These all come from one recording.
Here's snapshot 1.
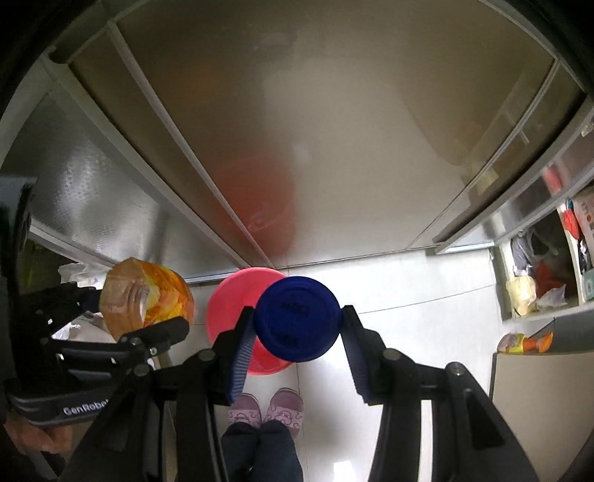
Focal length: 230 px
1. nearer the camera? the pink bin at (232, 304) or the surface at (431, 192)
It looks like the surface at (431, 192) is nearer.
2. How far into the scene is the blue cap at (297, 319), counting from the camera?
Close to 9.8 centimeters.
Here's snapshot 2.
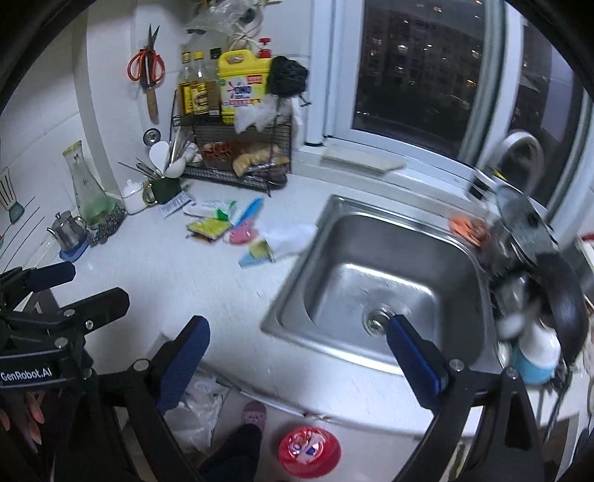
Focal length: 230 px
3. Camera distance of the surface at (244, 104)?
43.0 centimeters, roughly.
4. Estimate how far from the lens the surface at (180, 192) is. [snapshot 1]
The depth is 24.6 centimeters.
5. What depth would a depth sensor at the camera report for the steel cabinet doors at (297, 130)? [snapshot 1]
The depth is 18.1 centimeters.
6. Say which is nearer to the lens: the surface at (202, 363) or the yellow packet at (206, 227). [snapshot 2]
The nearer one is the surface at (202, 363).
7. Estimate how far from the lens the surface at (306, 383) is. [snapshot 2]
Approximately 27.3 centimeters.
